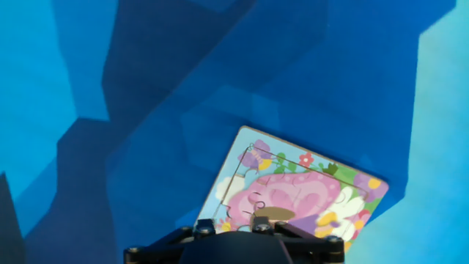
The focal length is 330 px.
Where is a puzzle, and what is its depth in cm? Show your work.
Position in the image: (281, 182)
Edge pixels: (219, 173), (360, 230)
Apparent span = sqrt((360 - 219)^2 + (230 - 173)^2) = 152 px
Actual span ≈ 14.9 cm
Distance = focal length * actual span / apparent span = 330 * 14.9 / 152 = 32.3 cm
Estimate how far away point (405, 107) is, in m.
0.28
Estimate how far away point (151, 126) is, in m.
0.27
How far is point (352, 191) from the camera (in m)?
0.30
